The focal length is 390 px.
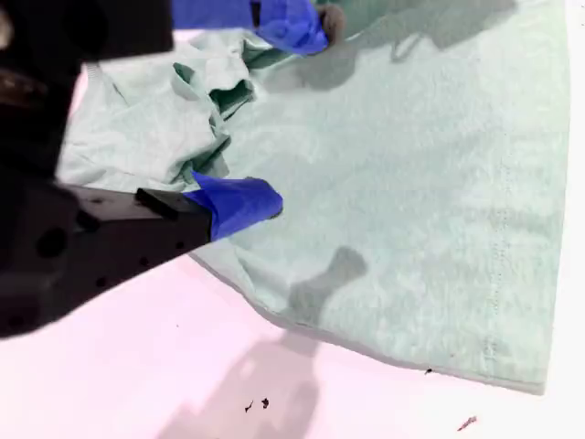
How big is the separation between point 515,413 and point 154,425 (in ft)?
0.428

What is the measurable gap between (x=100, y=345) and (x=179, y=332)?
0.133 ft

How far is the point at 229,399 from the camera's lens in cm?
15.4

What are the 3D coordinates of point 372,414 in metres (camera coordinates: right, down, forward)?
(0.020, 0.075, 0.135)

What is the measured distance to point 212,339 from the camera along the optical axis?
0.169m

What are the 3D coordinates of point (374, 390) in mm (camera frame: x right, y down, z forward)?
(21, 68, 138)

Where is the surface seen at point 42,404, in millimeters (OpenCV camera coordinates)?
(-118, 93, 177)

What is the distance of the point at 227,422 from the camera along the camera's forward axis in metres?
0.149

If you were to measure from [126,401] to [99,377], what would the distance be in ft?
0.066

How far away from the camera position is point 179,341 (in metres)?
0.173

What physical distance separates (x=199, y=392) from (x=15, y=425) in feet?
0.293

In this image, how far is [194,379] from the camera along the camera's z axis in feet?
0.534

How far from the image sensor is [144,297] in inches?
7.43

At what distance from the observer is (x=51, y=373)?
0.184 metres

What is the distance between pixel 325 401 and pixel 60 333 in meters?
0.135

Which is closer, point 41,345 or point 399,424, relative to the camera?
point 399,424

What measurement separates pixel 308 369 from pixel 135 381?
78mm

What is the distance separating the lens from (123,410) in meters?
0.165

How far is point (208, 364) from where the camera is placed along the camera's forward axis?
16.4 cm
